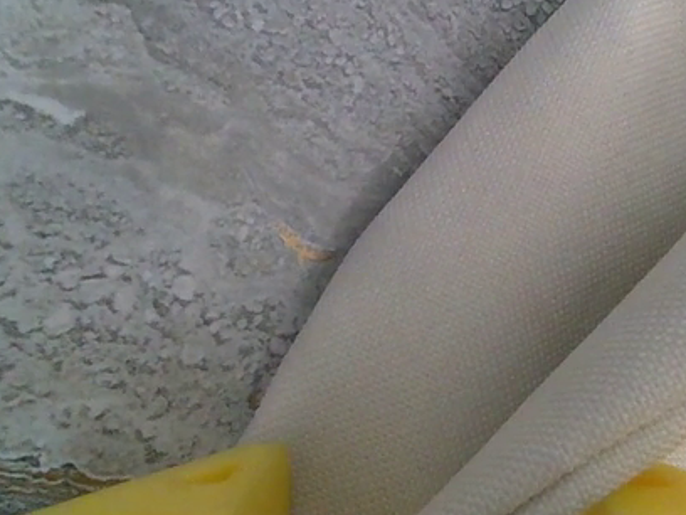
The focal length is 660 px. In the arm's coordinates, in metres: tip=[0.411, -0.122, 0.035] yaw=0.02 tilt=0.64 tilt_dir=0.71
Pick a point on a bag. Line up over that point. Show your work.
Bag: pixel (627, 217)
Spot straight below the gripper: (426, 481)
Gap right in the image ≈ 0.033 m
Gap up in the image ≈ 0.037 m
Image right, in the arm's axes = (cos(yaw), sin(yaw)) = (cos(0.02), sin(0.02)) = (1.000, 0.020)
Image up, in the arm's axes = (-sin(yaw), cos(yaw)) = (-0.020, 1.000)
Move = gap right × image right + gap up × image up = 0.033 × (1.000, 0.020) + 0.037 × (-0.020, 1.000) = (0.032, 0.038) m
Goal = tip + move = (0.411, -0.122) + (0.032, 0.038) = (0.443, -0.084) m
Distance to move = √(0.032² + 0.038²) = 0.050 m
Lined up before the move (within 0.02 m)? 0.050 ≥ 0.02, so no
